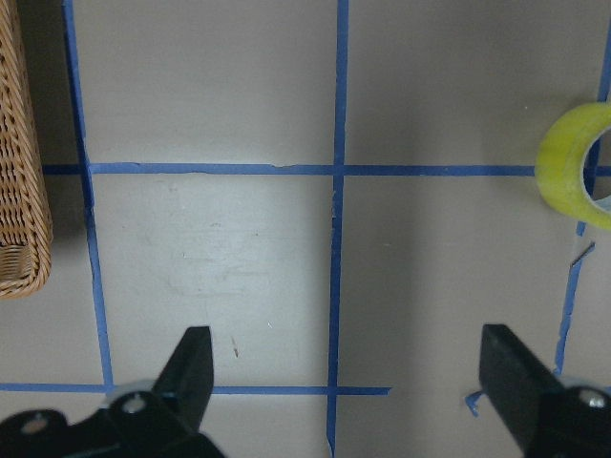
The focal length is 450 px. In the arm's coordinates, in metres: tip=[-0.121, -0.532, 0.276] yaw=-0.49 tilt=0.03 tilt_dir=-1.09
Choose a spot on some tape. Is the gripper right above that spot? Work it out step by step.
Tape: at (565, 147)
Spot straight below the gripper: (325, 204)
Gap right in the picture ≈ 0.202 m
Gap up in the picture ≈ 0.052 m
Picture right, in the arm's axes = (cos(yaw), sin(yaw)) = (cos(-0.49), sin(-0.49)) = (0.882, -0.471)
Picture up, in the arm's axes = (-sin(yaw), cos(yaw)) = (0.471, 0.882)
Move = gap right × picture right + gap up × picture up = 0.202 × (0.882, -0.471) + 0.052 × (0.471, 0.882) = (0.203, -0.049) m
New position = tip + move = (-0.121, -0.532) + (0.203, -0.049) = (0.082, -0.581) m
Distance to move = √(0.203² + (-0.049)²) = 0.209 m
Lined up (within 0.02 m)? 0.209 ≥ 0.02, so no
